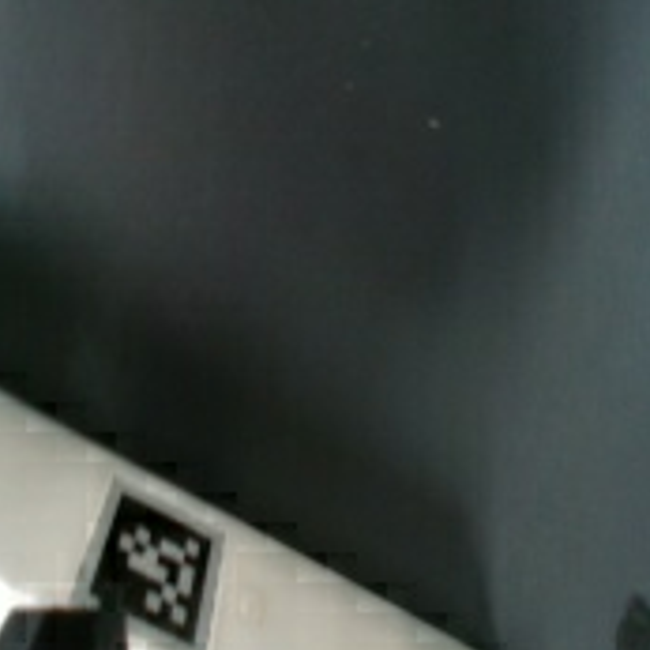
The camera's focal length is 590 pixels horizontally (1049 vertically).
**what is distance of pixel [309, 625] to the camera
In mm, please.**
124

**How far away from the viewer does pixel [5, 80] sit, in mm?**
113

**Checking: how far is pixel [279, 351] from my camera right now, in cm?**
12.6

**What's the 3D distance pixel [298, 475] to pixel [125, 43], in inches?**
2.4

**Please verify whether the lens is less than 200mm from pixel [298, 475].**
Yes

